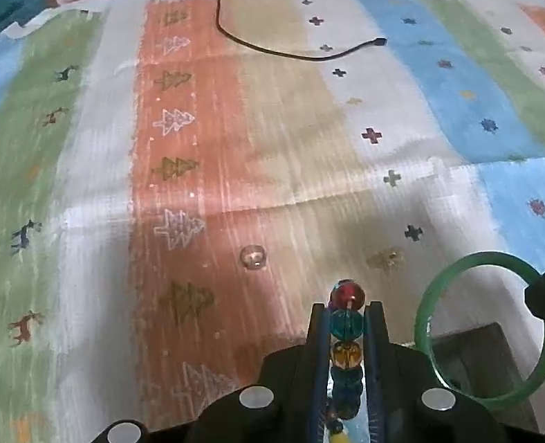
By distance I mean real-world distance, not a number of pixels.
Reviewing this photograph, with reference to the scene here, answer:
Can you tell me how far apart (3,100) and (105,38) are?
159 mm

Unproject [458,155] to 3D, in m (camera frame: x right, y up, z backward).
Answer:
(0.184, 0.066, -0.391)

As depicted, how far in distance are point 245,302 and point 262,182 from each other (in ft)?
0.375

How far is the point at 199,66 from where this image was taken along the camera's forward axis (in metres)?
0.469

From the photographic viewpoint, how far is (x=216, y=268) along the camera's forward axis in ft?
1.065

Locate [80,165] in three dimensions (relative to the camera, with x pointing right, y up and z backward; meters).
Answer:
(-0.186, 0.051, -0.378)

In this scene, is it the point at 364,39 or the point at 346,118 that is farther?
the point at 364,39

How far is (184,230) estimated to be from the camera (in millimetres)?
344

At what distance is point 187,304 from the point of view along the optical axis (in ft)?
0.995

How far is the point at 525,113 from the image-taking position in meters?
0.439

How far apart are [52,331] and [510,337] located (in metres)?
0.351

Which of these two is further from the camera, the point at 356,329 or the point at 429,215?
the point at 429,215

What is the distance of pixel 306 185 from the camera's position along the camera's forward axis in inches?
14.64

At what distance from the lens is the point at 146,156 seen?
388 millimetres

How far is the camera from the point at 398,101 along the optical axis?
1.443 feet

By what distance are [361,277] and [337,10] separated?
42.1 centimetres

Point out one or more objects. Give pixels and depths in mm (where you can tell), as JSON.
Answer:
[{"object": "small clear ring", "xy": [254, 257]}, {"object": "black cable", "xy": [297, 52]}, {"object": "striped cloth", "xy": [268, 118], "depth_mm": 421}, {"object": "bangle", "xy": [439, 311]}]

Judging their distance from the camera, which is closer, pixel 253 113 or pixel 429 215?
pixel 429 215
